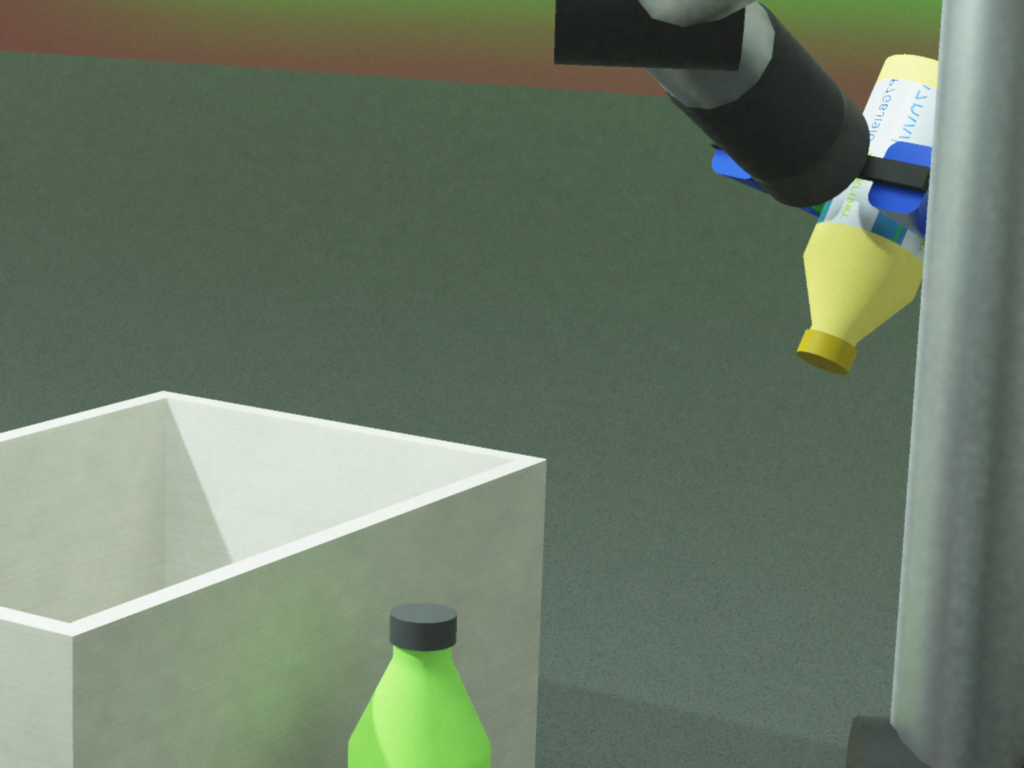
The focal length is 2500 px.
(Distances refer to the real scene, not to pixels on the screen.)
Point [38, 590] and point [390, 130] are 3.43 meters apart.
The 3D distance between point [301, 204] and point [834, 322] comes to 2.48 meters.
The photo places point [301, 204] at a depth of 3.75 meters.
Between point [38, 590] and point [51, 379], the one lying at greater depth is point [51, 379].
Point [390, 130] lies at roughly 4.75 meters from the camera.
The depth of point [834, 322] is 1.34 meters.
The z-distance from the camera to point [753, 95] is 1.19 meters.
